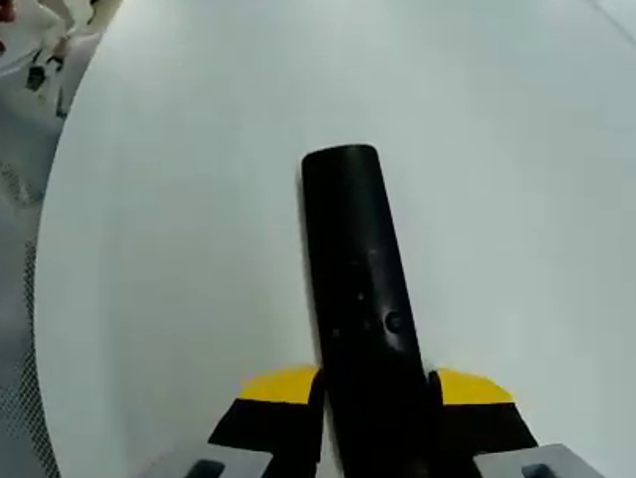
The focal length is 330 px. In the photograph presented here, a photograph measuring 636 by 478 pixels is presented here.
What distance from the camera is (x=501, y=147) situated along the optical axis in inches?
6.13

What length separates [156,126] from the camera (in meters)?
0.203

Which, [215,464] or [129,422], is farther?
[129,422]

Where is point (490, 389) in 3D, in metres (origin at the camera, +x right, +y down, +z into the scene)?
(0.049, 0.046, 0.082)

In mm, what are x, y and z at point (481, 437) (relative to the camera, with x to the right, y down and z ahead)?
(36, 49, 62)

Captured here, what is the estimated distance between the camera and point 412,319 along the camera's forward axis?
0.121 meters

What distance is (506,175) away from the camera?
0.149 metres

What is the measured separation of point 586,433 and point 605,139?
0.178 meters

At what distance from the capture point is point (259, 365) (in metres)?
0.138

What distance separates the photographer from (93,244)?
0.176 m

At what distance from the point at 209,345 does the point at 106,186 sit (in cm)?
13.3

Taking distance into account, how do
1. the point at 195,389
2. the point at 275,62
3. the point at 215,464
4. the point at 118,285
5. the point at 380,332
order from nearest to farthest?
the point at 215,464, the point at 380,332, the point at 195,389, the point at 118,285, the point at 275,62

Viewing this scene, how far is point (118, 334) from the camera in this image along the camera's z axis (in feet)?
0.503

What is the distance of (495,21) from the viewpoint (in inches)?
7.78

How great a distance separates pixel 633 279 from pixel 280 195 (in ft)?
0.644

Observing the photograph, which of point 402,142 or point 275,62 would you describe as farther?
point 275,62

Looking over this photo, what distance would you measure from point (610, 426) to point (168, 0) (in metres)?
0.536

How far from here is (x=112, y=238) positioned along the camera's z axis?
175 mm

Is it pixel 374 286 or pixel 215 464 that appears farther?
pixel 374 286

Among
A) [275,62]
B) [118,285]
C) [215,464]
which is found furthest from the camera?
[275,62]

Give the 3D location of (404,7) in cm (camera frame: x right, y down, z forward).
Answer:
(6.4, -19.0, 21.6)

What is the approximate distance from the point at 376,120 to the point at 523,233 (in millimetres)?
100

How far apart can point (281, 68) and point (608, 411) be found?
28.0cm
